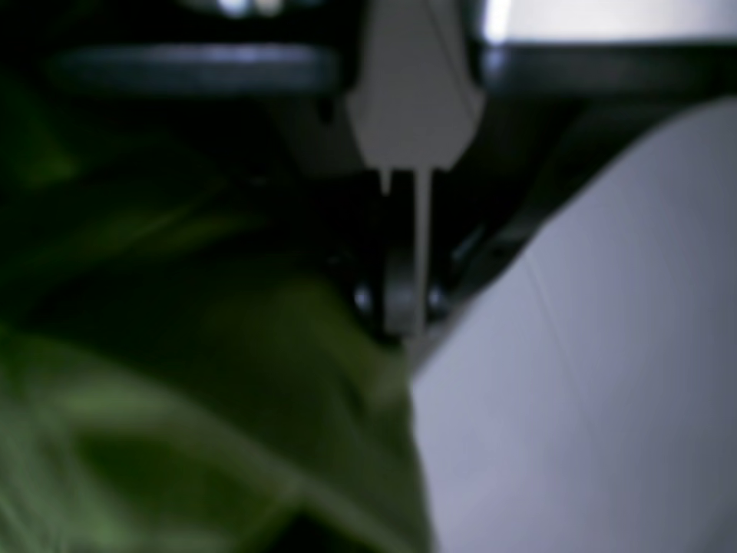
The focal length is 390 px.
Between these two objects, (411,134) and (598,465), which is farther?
(598,465)

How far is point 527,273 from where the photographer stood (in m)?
0.209

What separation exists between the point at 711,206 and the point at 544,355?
16.3cm

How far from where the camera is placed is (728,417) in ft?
0.951

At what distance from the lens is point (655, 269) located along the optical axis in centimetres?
24.3

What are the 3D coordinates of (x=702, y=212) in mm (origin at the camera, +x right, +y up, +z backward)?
(223, 43, -252)

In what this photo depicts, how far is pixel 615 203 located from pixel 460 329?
124 mm

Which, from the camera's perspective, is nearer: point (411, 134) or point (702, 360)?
point (411, 134)

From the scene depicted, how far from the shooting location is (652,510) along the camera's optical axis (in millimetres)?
272

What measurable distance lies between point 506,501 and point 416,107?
0.220 m

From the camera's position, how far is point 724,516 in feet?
0.995

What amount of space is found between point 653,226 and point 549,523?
19.5cm

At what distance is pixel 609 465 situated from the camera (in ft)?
0.824

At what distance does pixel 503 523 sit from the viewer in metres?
0.229

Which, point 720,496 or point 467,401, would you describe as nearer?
point 467,401

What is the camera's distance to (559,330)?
223 millimetres

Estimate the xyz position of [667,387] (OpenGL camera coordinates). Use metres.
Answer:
(0.205, -0.077, -0.262)

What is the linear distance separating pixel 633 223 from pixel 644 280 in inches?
1.53

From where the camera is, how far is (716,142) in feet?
0.818

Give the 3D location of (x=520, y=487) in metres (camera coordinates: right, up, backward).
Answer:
(0.088, -0.123, -0.229)

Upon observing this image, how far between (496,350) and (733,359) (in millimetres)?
219
